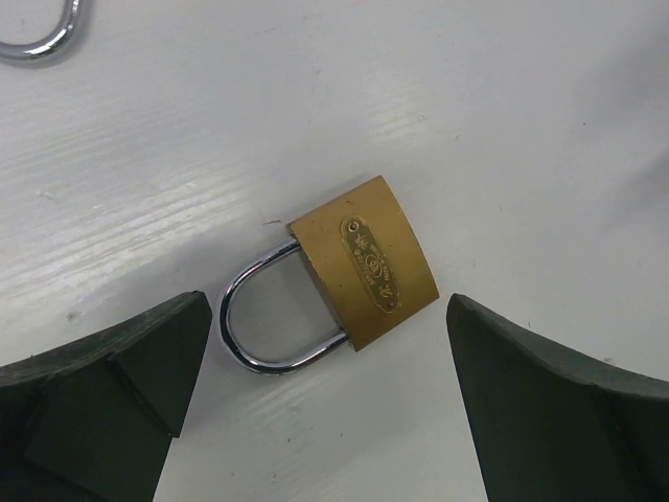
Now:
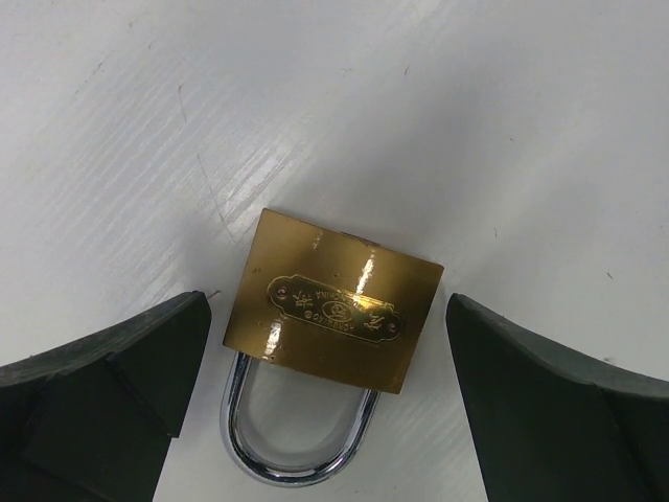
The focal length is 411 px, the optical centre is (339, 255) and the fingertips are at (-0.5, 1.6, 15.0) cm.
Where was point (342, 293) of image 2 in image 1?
[384, 258]
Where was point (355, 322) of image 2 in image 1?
[376, 282]
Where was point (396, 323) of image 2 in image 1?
[394, 304]
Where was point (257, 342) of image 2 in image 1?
[313, 241]
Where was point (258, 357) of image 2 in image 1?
[305, 251]
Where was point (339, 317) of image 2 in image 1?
[371, 269]
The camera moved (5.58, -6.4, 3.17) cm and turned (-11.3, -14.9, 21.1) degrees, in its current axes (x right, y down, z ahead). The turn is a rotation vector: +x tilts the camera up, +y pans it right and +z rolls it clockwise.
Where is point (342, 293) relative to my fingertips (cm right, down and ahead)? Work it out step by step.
Match in image 1: (384, 258)
Lens distortion: small
With the camera's turn undone = (384, 258) rotated by (11.3, 14.9, -21.1) degrees = (480, 136)
Parallax in y = 136 - 293 = -157 px
Pixels from centre = 136 - 255 = -119 px
Depth = (focal length * move down - pixels from centre * move ahead) / parallax = (411 * (-6.4) - (-119) * 3.17) / (-157) = (-2630.4 - (-377.23)) / (-157) = -2253.17 / (-157) = 14.4 cm
Right of the camera = (x - centre x) * depth / focal length = (342 - 339) * 14.4 / 411 = 0.1 cm
Down from the camera = (y - centre y) * depth / focal length = (293 - 255) * 14.4 / 411 = 1.3 cm
Offset = (right, down, depth) - fingertips = (0.1, 1.3, 14.4) - (-0.5, 1.6, 15.0) = (0.6, -0.3, -0.6) cm
Between the fingers? yes
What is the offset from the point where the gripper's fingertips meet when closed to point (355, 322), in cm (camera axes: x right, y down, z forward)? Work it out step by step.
Match in image 1: (376, 282)
Lens distortion: small
With the camera's turn undone = (376, 282) rotated by (11.3, 14.9, -21.1) degrees = (480, 164)
Parallax in y = 164 - 322 = -158 px
Pixels from centre = 164 - 255 = -91 px
Depth = (focal length * move down - pixels from centre * move ahead) / parallax = (411 * (-6.4) - (-91) * 3.17) / (-158) = (-2630.4 - (-288.47)) / (-158) = -2341.93 / (-158) = 14.8 cm
Right of the camera = (x - centre x) * depth / focal length = (355 - 339) * 14.8 / 411 = 0.6 cm
Down from the camera = (y - centre y) * depth / focal length = (322 - 255) * 14.8 / 411 = 2.4 cm
Offset = (right, down, depth) - fingertips = (0.6, 2.4, 14.8) - (-0.5, 1.6, 15.0) = (1.1, 0.8, -0.2) cm
Between the fingers? yes
